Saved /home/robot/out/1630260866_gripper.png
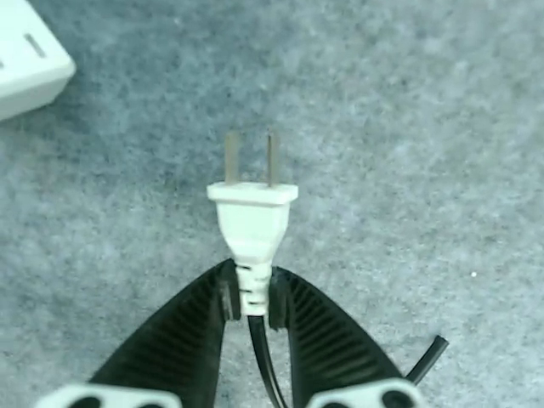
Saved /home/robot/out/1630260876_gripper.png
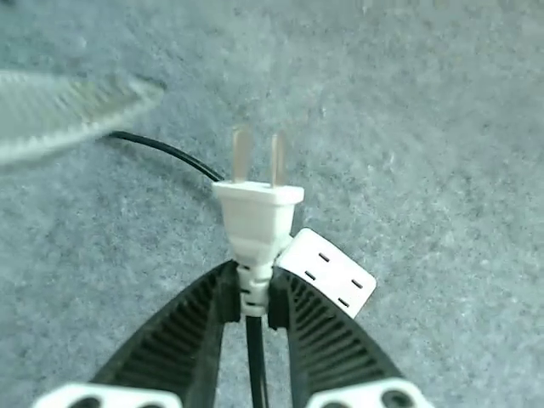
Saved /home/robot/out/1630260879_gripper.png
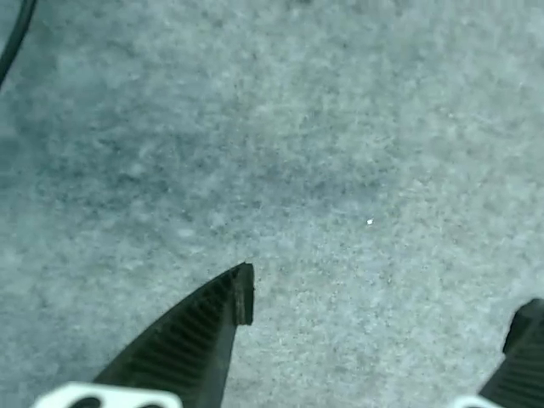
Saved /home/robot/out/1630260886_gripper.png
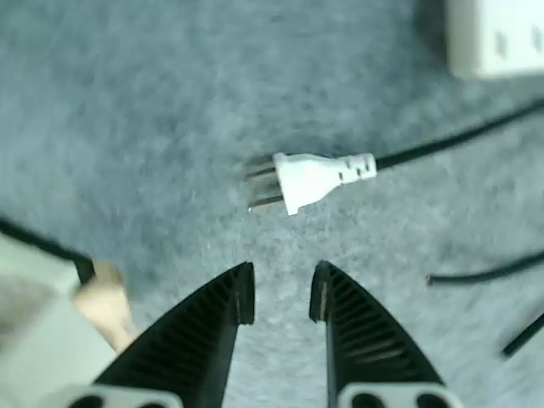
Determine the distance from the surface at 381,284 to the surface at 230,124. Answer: 3.9 inches
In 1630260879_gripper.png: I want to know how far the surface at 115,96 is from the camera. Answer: 5.4 inches
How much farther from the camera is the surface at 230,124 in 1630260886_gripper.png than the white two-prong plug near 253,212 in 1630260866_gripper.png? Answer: 1.7 inches
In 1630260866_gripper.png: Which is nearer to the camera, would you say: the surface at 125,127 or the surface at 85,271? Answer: the surface at 125,127
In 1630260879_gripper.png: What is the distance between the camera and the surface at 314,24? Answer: 5.5 inches
